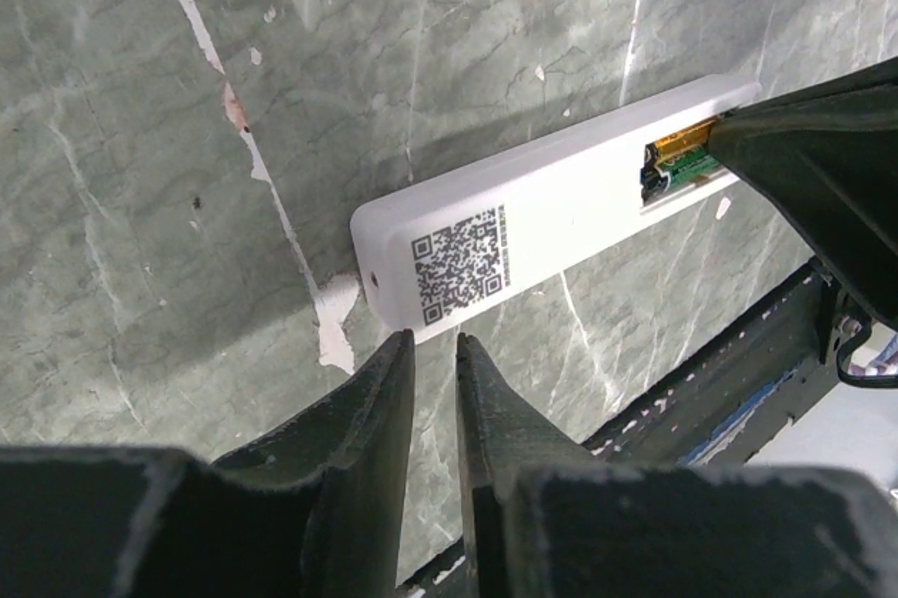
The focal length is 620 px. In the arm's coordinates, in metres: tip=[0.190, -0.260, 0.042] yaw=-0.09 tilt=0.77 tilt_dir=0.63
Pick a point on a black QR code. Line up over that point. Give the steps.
Black QR code: pixel (463, 270)
Where the gripper would land: (370, 297)
Offset right in the picture ≈ 0.016 m
Offset up in the picture ≈ 0.013 m
Picture right, in the arm's axes = (cos(yaw), sin(yaw)) = (cos(-0.09), sin(-0.09)) = (0.996, -0.090)
Picture up, in the arm's axes = (-sin(yaw), cos(yaw)) = (0.090, 0.996)
Move = offset right × picture right + offset up × picture up = 0.016 × (0.996, -0.090) + 0.013 × (0.090, 0.996) = (0.017, 0.012) m
Goal = tip + move = (0.190, -0.260) + (0.017, 0.012) = (0.207, -0.248) m
Distance to move = √(0.017² + 0.012²) = 0.021 m
Lined up already (within 0.02 m)? 0.021 ≥ 0.02, so no
